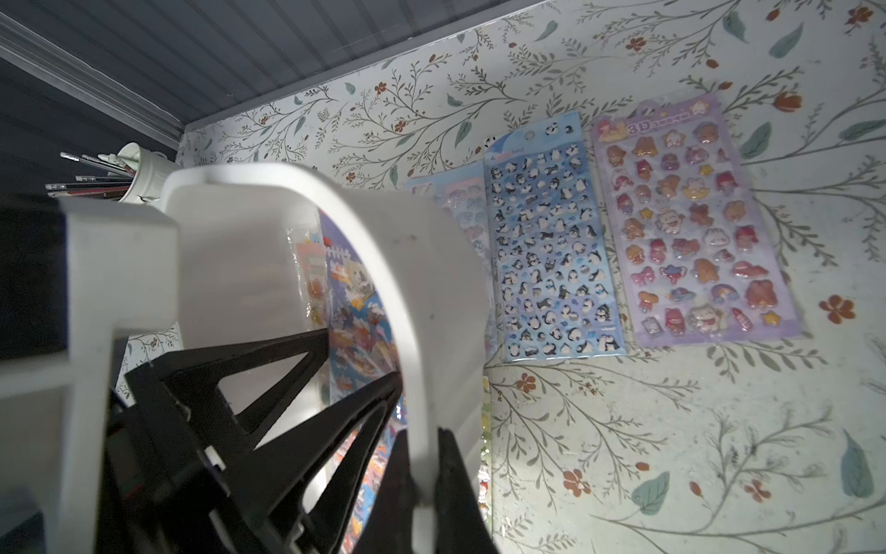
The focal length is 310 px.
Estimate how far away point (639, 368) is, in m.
0.244
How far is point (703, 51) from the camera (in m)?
0.273
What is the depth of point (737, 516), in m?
0.205
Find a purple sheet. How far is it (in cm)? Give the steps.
Position in the image: (691, 224)
Opposite edges: (665, 105), (721, 341)
Size in pixels = sqrt((721 - 665)^2 + (341 - 105)^2) = 243 px
True size ≈ 19.0 cm
Distance = focal length * true size / size in pixels = 310 * 19.0 / 243 = 24.2 cm
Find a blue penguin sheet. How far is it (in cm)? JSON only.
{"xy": [552, 249], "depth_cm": 29.1}
